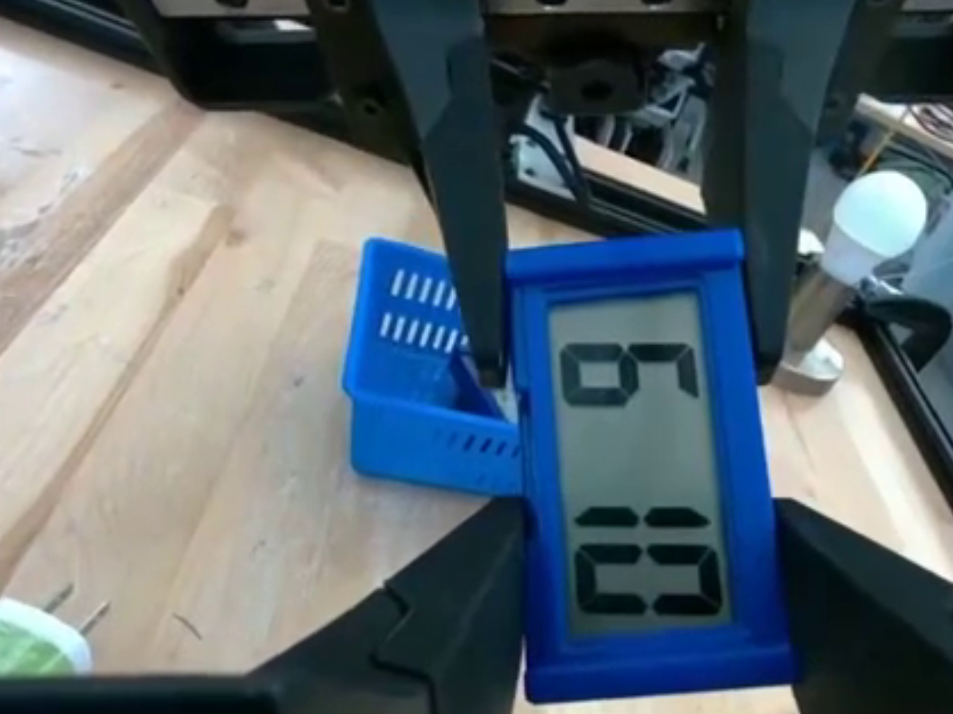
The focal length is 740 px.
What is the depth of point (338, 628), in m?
0.07
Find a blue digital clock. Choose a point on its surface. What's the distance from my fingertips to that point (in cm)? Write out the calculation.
Where the fingertips would meet: pixel (645, 527), depth ≈ 10.9 cm
Blue digital clock: pixel (653, 589), depth ≈ 9.8 cm
Ahead = object depth − fingertip depth = 9.8 − 10.9 = -1.1 cm
Right of the fingertips ≈ 0.0 cm
Down from the fingertips ≈ 0.6 cm
Distance = √(ahead² + right² + down²) = √((-1.1)² + 0.0² + 0.6²) = 1.3 cm
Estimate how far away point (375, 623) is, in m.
0.07
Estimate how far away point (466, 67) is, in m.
0.11
